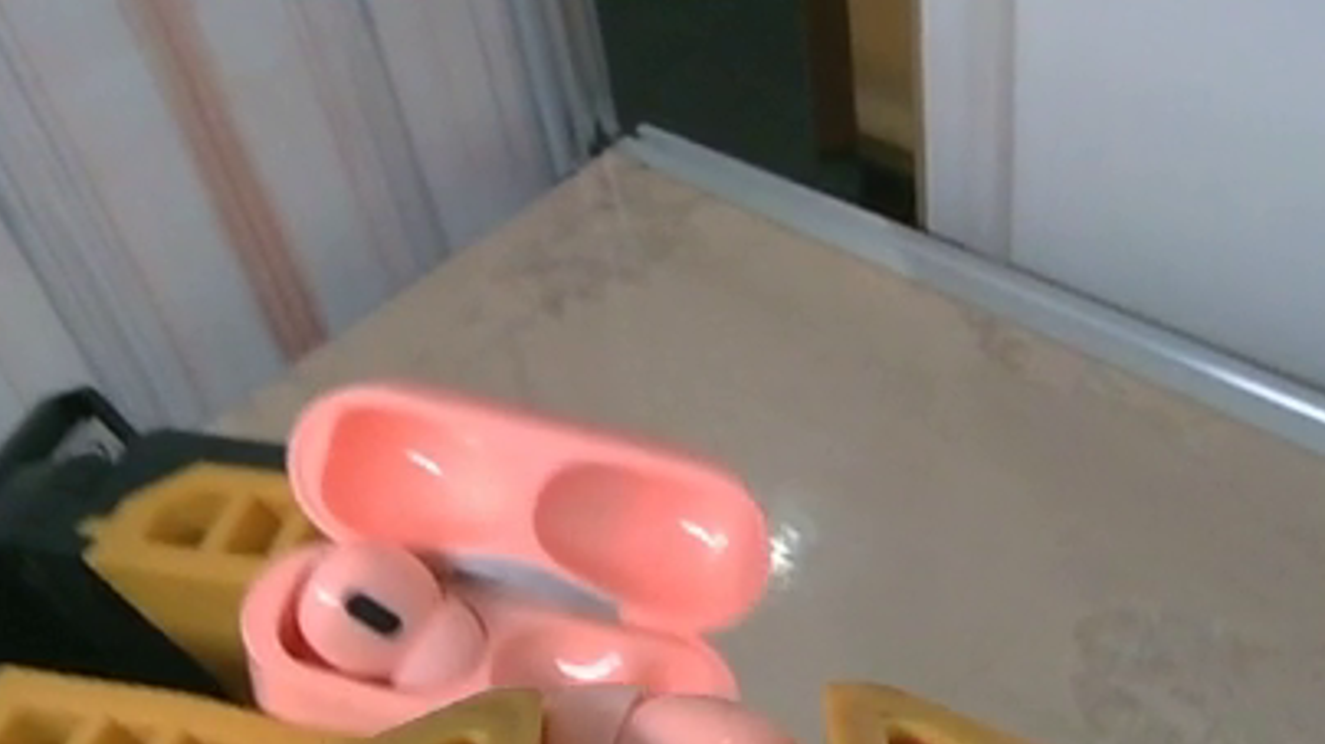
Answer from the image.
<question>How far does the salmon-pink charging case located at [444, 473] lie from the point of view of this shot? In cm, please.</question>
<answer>15.4</answer>
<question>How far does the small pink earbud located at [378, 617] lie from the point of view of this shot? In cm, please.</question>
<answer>14.7</answer>
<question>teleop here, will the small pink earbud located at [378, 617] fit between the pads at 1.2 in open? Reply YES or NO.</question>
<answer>YES</answer>
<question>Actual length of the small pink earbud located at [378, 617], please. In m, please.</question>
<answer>0.022</answer>
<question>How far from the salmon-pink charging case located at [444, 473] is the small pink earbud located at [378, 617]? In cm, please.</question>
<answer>1.8</answer>
